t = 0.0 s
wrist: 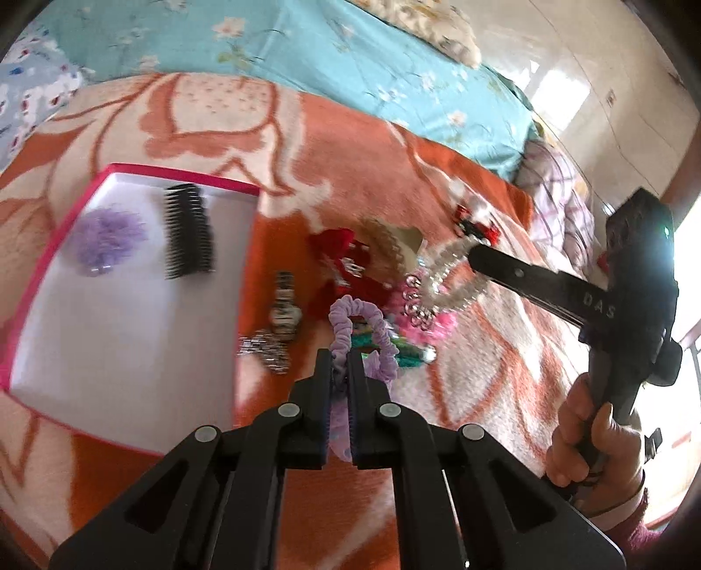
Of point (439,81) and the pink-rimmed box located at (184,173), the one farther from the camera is point (439,81).
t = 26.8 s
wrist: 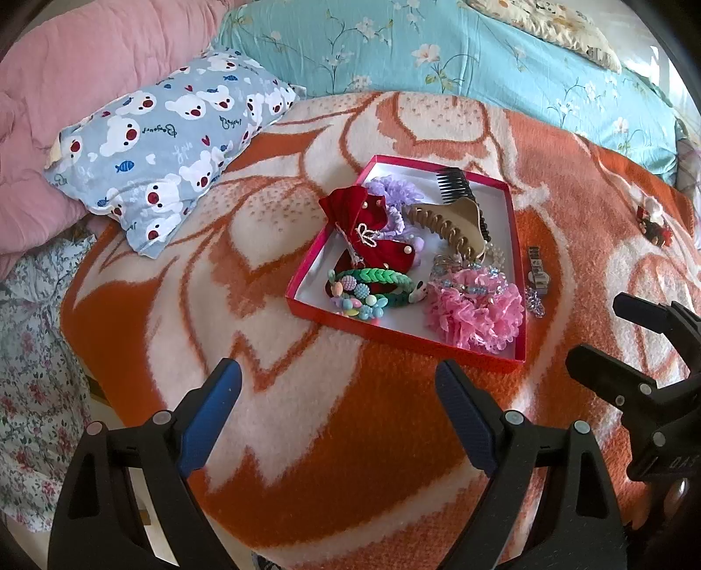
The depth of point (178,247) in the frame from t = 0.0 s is 23.1 cm.
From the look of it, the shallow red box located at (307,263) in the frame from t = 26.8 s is 25.8 cm from the camera.
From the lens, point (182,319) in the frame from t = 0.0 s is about 19.8 cm away.
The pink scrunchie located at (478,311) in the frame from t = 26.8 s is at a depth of 19.7 cm.
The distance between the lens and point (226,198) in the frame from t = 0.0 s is 28.9 cm.
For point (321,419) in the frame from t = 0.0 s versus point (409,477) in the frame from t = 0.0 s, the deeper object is point (321,419) in the frame from t = 0.0 s.
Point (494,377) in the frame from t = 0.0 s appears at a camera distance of 25.4 cm.
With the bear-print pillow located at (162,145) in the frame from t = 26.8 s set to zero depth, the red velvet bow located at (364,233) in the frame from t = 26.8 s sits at -4.5 cm.
